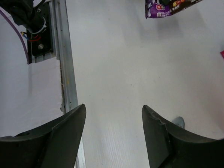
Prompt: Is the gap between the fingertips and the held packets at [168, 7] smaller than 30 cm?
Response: yes

